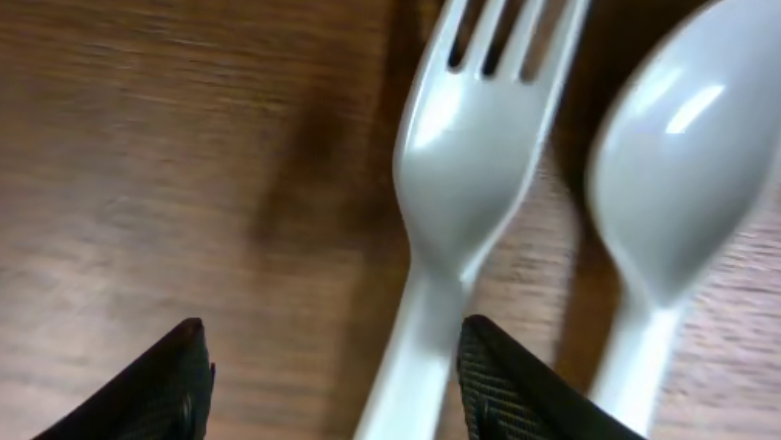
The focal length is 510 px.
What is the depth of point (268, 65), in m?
0.093
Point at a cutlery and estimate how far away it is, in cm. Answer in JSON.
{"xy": [707, 116], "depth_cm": 8.7}
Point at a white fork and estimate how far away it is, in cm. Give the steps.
Pixel: (478, 116)
Endpoints: (394, 157), (521, 198)
Span in pixels = sqrt((521 - 394)**2 + (198 - 157)**2) = 133 px
True span ~ 2.5 cm
Distance = focal length * true span / span in pixels = 510 * 2.5 / 133 = 9.6 cm
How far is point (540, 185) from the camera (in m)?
0.100
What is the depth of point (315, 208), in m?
0.104
